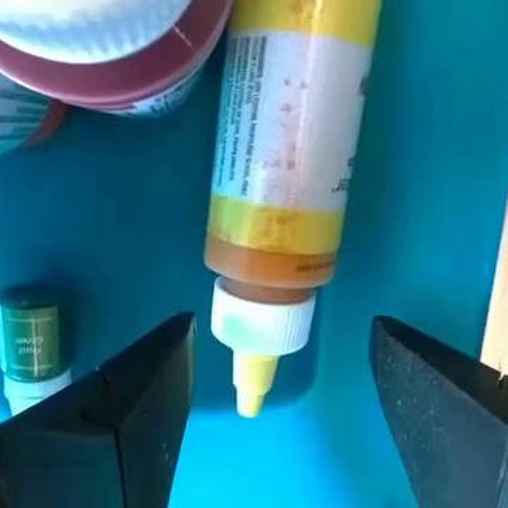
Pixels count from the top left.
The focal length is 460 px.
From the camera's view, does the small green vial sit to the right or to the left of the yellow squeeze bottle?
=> left
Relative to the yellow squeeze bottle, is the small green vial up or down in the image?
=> down
